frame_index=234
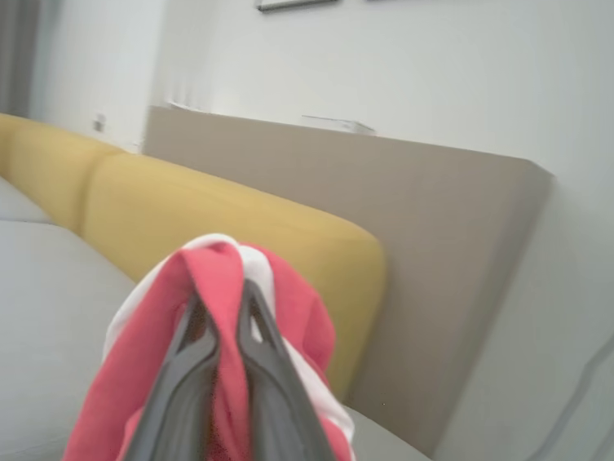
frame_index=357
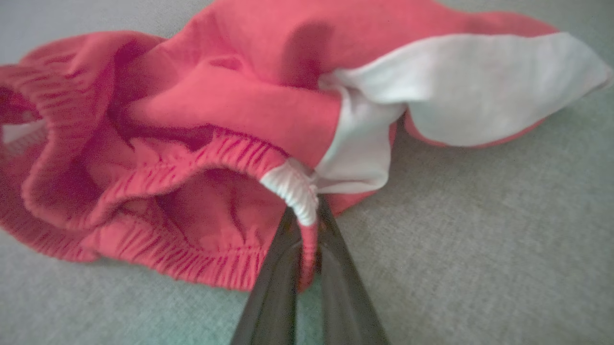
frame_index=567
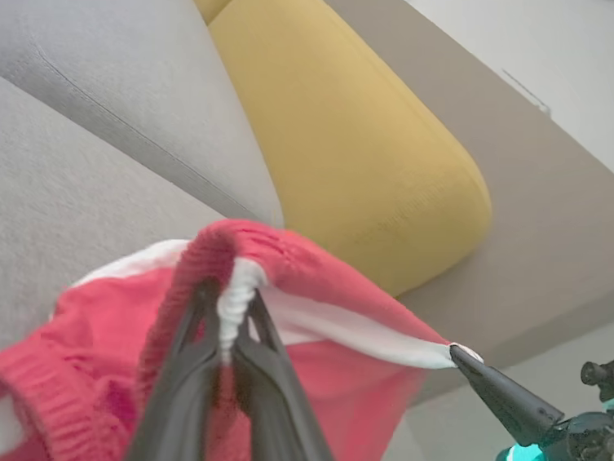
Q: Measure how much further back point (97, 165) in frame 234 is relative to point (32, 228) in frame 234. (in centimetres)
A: 26.3
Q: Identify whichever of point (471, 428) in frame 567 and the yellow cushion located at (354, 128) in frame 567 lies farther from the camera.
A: point (471, 428) in frame 567
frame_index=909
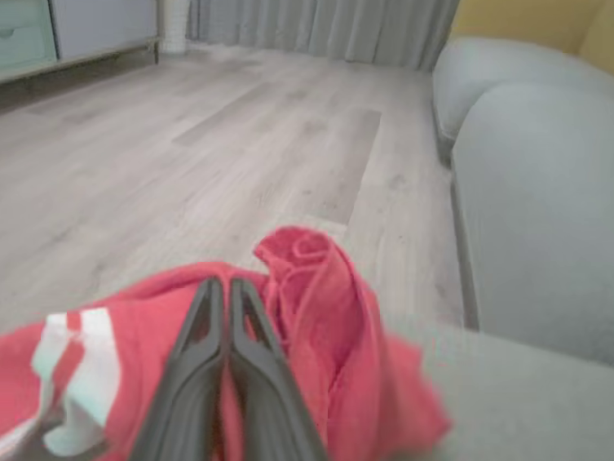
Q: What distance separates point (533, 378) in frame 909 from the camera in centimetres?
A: 28.4
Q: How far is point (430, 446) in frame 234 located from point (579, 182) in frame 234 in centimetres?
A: 74.7
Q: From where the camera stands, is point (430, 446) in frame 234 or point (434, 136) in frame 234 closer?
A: point (430, 446) in frame 234
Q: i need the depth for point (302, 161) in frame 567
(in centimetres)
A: 91.3
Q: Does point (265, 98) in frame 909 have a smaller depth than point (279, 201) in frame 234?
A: no
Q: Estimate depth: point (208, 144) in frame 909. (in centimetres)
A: 153.0
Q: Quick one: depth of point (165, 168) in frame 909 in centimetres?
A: 130.6
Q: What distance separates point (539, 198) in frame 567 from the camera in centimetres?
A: 96.5
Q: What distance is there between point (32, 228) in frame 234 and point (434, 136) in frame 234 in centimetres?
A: 132.4
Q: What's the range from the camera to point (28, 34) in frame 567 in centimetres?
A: 40.5
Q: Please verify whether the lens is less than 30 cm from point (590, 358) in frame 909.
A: no
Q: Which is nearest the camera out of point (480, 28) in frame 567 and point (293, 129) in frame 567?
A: point (293, 129) in frame 567
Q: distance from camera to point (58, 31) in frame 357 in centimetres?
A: 40.1
